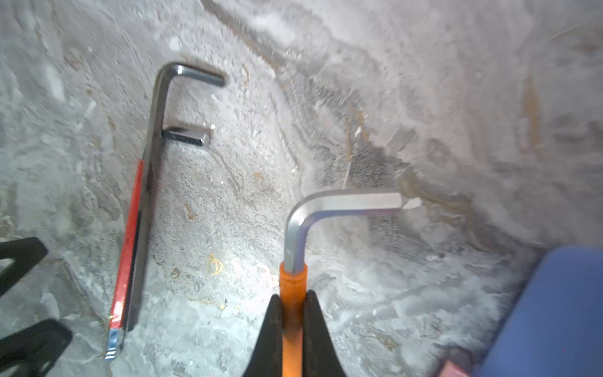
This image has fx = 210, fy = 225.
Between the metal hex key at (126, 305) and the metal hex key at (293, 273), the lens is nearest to the metal hex key at (293, 273).
